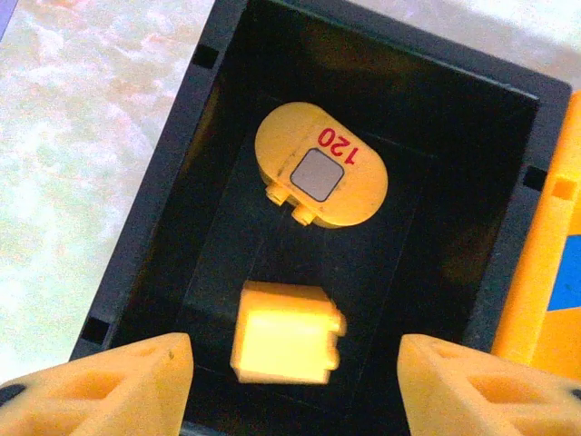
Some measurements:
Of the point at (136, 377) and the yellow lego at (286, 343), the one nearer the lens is the point at (136, 377).
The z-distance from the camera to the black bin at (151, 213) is 10.7 centimeters.
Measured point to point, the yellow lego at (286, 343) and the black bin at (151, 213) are 7.4 centimeters apart.
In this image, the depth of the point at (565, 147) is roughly 11.4 centimeters.
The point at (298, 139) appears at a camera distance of 15.5 centimeters.
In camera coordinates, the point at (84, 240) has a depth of 18.2 centimeters.
